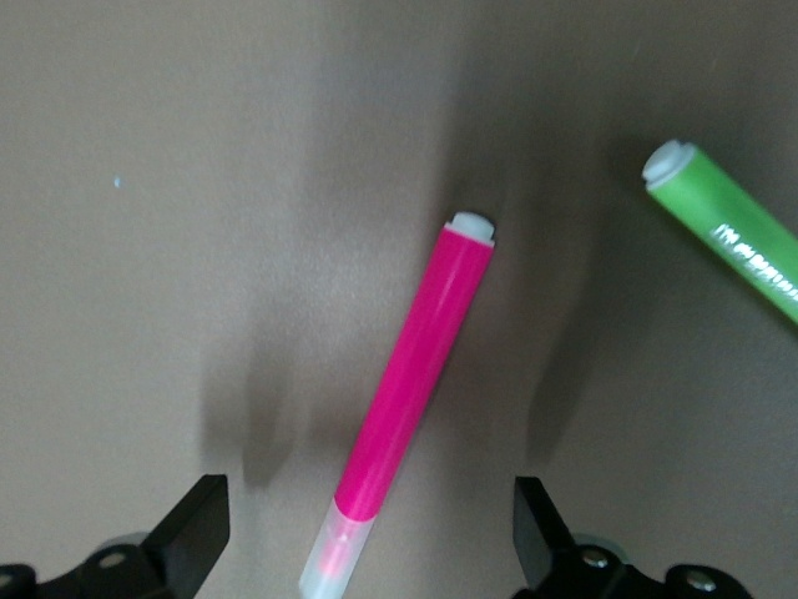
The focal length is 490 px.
From the jaws, the marker near (418, 387) is off to the right as seen in the photo.
compared to the marker near (418, 387), the lime-green pen near (736, 237) is more to the right in this shot.
the on-screen vertical direction for getting the lime-green pen near (736, 237) to the marker near (418, 387) is down
